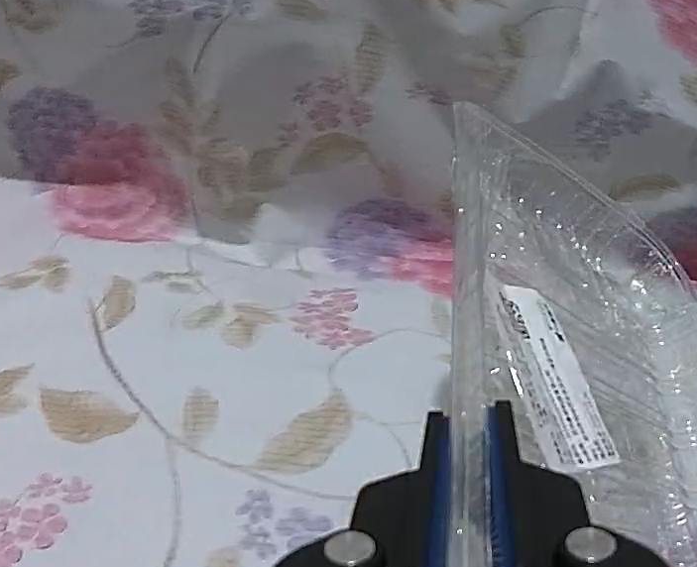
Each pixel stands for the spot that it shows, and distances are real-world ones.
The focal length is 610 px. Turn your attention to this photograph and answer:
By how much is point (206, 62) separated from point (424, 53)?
0.136 metres

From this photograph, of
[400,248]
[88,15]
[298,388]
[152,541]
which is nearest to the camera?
[152,541]

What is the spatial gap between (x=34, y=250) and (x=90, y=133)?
87 millimetres

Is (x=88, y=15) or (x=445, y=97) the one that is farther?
(x=445, y=97)

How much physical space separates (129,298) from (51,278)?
5.9 cm

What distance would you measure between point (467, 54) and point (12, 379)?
0.327 metres

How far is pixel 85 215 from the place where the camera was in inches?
15.79

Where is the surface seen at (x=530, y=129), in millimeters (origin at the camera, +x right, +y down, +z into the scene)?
(124, -108, 400)

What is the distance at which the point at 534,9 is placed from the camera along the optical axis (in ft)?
1.162

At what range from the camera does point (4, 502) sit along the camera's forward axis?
21.7 centimetres

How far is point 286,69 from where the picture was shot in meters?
0.359

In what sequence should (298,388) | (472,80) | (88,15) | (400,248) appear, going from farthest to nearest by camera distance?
1. (400,248)
2. (472,80)
3. (88,15)
4. (298,388)

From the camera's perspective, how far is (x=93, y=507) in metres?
0.222

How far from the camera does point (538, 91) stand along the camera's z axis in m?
0.383

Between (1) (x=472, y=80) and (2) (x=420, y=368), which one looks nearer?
(2) (x=420, y=368)

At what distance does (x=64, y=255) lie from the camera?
0.364 metres

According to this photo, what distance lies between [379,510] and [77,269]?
0.322 m

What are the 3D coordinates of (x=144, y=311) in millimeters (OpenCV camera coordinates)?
(-115, 15, 327)

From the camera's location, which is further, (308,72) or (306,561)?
(308,72)

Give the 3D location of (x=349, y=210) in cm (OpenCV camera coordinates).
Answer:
(0.0, -5.1, 43.0)

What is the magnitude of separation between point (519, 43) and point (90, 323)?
31.1 cm

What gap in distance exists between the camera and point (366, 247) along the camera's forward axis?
1.403 ft

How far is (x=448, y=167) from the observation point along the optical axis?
1.372 ft
